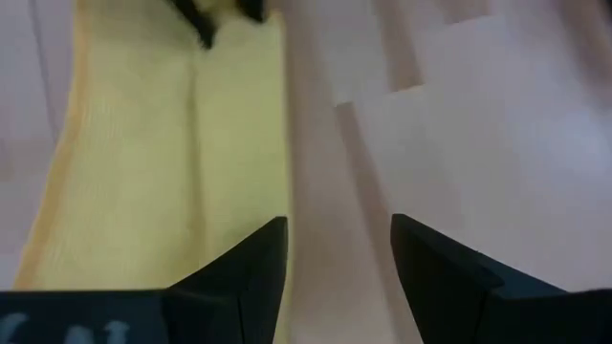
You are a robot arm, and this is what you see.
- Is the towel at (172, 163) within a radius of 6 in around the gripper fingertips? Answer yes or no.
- yes
